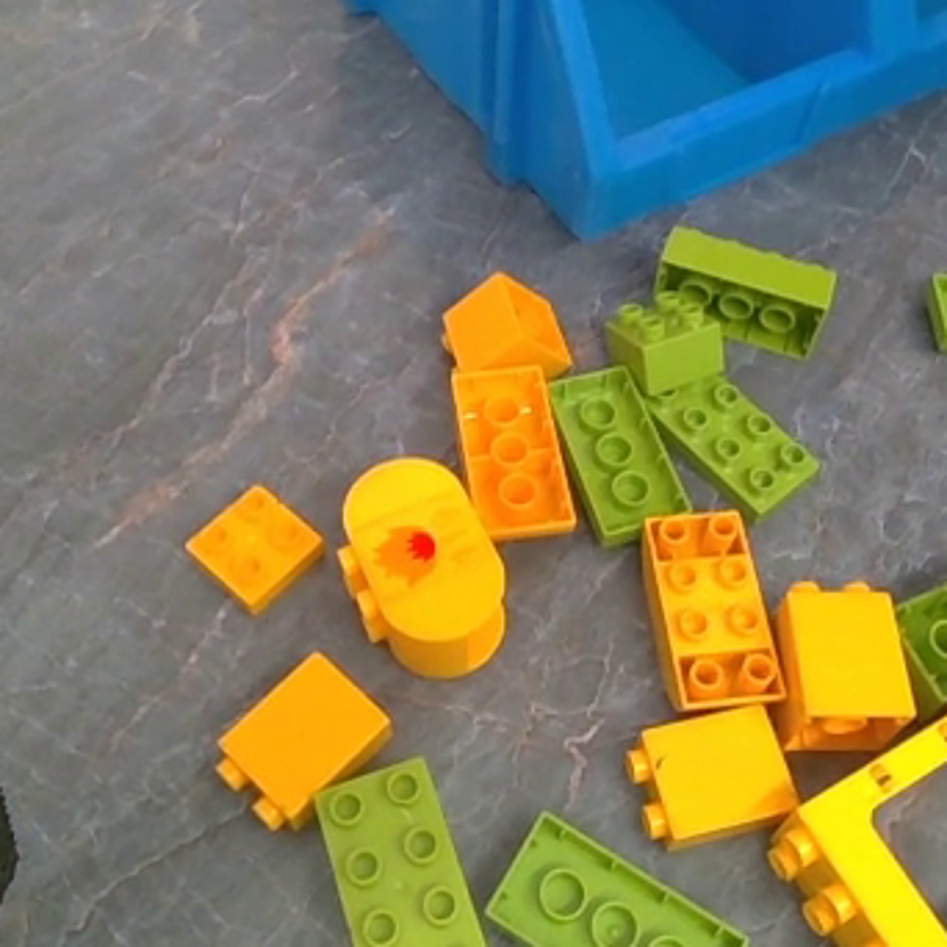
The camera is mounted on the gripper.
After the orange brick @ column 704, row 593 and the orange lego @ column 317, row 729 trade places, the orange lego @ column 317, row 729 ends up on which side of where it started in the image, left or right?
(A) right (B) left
(A) right
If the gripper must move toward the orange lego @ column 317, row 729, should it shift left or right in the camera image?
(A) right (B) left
(B) left
